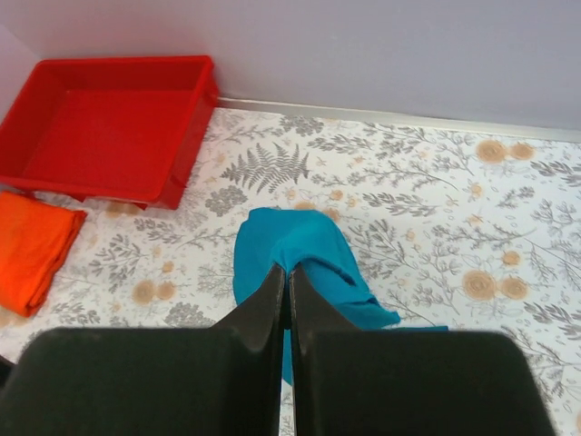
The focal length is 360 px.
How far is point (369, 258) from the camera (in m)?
0.505
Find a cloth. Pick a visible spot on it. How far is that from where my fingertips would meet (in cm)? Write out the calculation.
Where the fingertips would meet: at (287, 268), depth ≈ 14.9 cm
Cloth: at (39, 232), depth ≈ 63.4 cm
Forward = object depth - fingertip depth = 63.4 - 14.9 = 48.5 cm
Right of the fingertips ≈ -45.0 cm
Down from the fingertips ≈ -0.1 cm
Distance = √(forward² + right² + down²) = √(48.5² + (-45.0)² + (-0.1)²) = 66.2 cm
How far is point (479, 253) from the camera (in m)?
0.471
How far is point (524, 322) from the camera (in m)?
0.429
